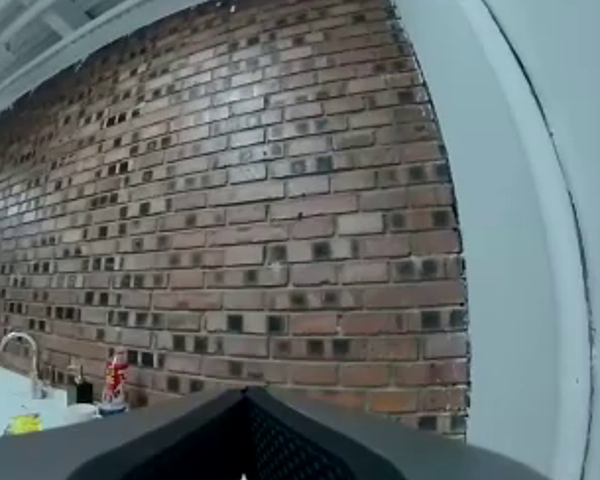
Would you say the spot at pixel column 65, row 170 lies more than 500 mm from where the camera is? -> Yes
Camera distance of the spot at pixel column 34, row 309? -> 904 mm
How distant is the spot at pixel column 229, row 219 from the spot at pixel column 325, row 117? -> 407 mm
Distance from camera to the spot at pixel column 325, row 117: does it exceed 1100 mm? -> No
The spot at pixel column 294, row 282 — depth? -> 752 mm
Is the spot at pixel column 44, row 187 or is the spot at pixel column 229, row 219 the farther one from the camera? -> The spot at pixel column 44, row 187
